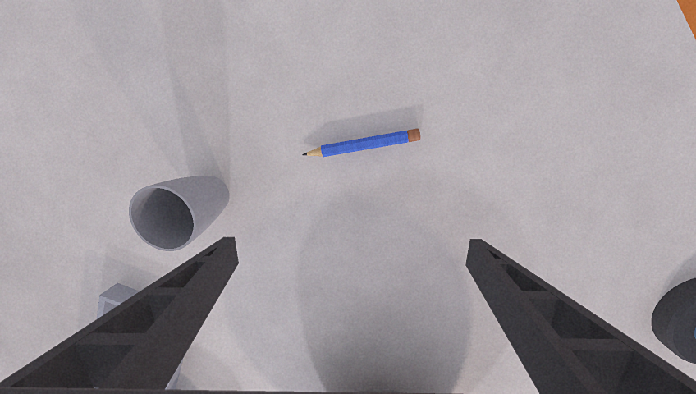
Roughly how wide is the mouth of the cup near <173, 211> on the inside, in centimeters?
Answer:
5.2
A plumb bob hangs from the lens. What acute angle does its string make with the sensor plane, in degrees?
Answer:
73
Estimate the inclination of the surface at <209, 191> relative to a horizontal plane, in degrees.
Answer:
83
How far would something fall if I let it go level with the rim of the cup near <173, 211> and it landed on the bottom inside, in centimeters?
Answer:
7.0
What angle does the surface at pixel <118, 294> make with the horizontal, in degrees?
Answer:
90
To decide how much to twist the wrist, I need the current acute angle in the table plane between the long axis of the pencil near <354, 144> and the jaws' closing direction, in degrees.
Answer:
11
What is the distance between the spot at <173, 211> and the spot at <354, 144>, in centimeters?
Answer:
18.2
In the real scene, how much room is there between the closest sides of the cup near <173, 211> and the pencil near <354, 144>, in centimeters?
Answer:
8.6
